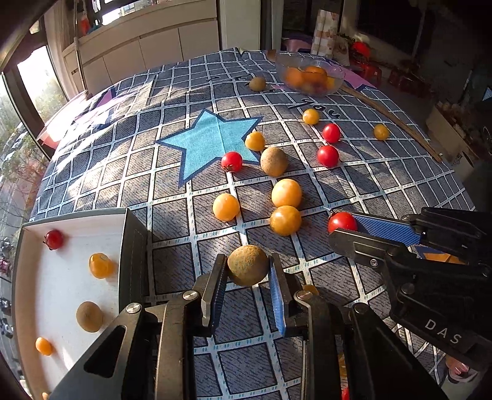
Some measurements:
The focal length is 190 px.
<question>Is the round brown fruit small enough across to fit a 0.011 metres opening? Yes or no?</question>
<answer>no</answer>
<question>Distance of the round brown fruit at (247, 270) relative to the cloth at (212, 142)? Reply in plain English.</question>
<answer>From the cloth to the round brown fruit it is 0.153 metres.</answer>
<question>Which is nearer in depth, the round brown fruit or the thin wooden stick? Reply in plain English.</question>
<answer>For the round brown fruit versus the thin wooden stick, closer to the camera is the round brown fruit.</answer>
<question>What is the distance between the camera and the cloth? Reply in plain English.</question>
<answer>The camera's distance to the cloth comes out to 0.201 metres.</answer>
